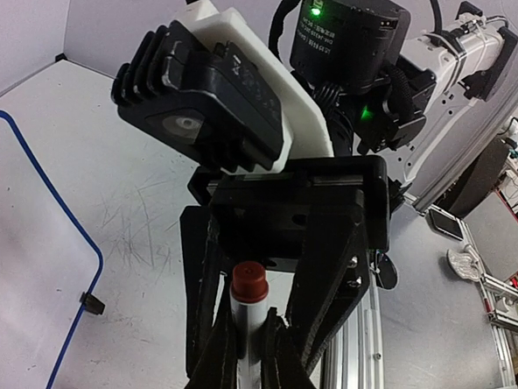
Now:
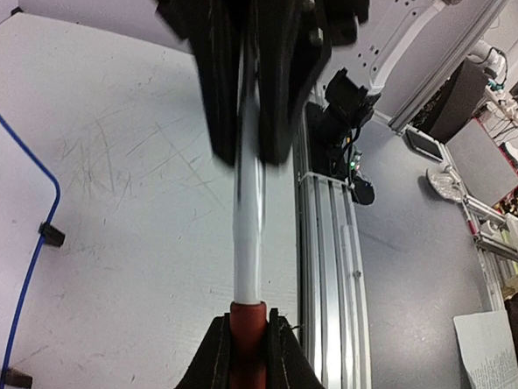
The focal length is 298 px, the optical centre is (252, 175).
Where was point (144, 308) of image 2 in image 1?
[177, 381]
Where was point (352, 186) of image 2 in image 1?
[377, 270]
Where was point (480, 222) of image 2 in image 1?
[496, 299]
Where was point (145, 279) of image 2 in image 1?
[180, 353]
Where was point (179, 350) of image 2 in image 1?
out of view
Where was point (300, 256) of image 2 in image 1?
hidden
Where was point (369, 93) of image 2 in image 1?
[402, 186]
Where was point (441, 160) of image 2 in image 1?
[461, 239]
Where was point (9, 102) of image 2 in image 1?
[50, 157]
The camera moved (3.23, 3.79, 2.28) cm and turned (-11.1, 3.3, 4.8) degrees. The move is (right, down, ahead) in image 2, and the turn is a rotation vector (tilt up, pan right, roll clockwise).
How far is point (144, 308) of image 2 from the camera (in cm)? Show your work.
Same point in image 1: (177, 381)
Lens distortion: too large to triangulate
Depth by eye ≈ 28.5 cm
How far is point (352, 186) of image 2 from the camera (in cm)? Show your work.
Same point in image 1: (377, 270)
Lens distortion: too large to triangulate
Depth by eye ≈ 51.7 cm
